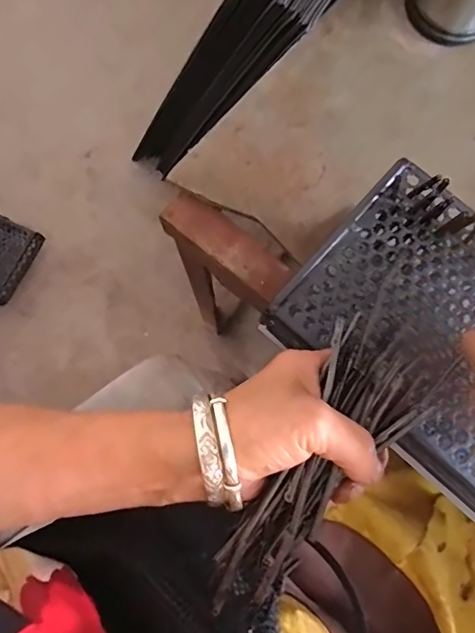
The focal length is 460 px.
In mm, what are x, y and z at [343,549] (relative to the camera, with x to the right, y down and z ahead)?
(81, 179, 351)

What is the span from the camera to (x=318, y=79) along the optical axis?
40.8 cm

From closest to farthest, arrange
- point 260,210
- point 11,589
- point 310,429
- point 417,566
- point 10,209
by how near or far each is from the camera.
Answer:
point 310,429 → point 11,589 → point 417,566 → point 260,210 → point 10,209

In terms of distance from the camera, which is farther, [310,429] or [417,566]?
[417,566]

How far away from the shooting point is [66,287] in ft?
2.97

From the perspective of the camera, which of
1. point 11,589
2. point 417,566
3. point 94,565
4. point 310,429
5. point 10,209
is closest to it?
point 310,429

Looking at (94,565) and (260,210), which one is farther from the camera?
(260,210)

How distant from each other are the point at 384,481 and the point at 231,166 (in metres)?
0.29

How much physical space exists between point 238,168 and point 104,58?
0.77 metres

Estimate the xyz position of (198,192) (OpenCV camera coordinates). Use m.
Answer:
(-0.034, -0.106, 0.390)

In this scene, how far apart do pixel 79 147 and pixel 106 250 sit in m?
0.22

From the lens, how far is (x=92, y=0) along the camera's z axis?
37.82 inches

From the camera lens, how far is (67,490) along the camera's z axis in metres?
0.24

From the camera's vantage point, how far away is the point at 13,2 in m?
0.94

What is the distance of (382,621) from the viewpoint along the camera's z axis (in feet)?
1.12

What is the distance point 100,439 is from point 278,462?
9.0 centimetres

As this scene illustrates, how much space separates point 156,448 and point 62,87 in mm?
949

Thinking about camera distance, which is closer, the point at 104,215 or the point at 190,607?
the point at 190,607

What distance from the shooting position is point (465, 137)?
403 millimetres

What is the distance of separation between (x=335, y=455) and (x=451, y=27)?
403 millimetres

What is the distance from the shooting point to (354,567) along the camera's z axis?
0.35 meters

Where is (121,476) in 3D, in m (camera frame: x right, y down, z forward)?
(-0.059, 0.081, 0.232)

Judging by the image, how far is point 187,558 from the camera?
27.9 centimetres
